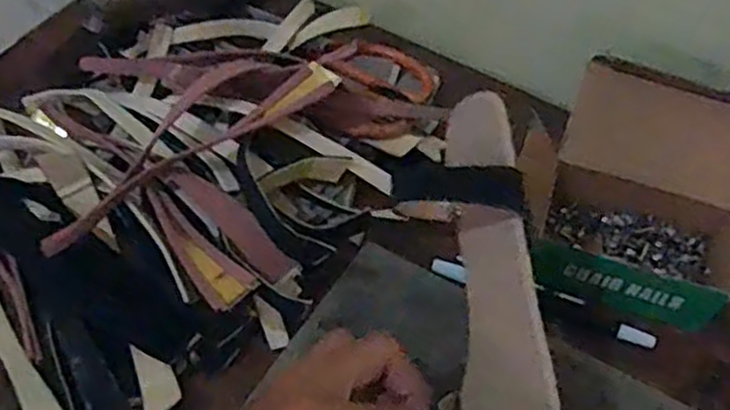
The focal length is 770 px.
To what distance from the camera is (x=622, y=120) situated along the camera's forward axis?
0.504 meters

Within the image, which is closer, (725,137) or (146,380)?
(146,380)

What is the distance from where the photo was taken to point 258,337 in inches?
18.01

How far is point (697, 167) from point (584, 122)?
0.079 meters

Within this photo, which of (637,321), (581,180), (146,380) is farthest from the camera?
(581,180)

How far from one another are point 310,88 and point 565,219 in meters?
0.197

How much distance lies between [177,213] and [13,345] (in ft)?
0.393

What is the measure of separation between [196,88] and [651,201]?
31.1cm

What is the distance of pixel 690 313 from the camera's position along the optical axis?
478mm

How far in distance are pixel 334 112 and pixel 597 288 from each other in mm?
211

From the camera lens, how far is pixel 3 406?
0.420m

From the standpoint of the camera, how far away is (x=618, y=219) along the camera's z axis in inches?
20.75

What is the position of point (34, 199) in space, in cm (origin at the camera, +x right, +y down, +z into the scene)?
(-19.8, -0.3, 46.0)

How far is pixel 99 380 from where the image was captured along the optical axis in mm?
420

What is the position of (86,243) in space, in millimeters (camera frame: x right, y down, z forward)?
(-166, 24, 458)

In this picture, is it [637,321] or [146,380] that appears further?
[637,321]

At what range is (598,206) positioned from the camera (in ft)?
1.756

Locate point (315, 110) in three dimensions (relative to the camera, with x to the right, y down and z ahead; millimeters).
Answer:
(-34, -64, 529)

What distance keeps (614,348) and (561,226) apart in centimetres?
8.9

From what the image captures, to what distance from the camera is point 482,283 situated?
36.2 cm

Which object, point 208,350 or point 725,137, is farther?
point 725,137

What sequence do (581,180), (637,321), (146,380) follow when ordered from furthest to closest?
(581,180) > (637,321) > (146,380)

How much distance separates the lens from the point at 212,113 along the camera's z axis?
508 millimetres
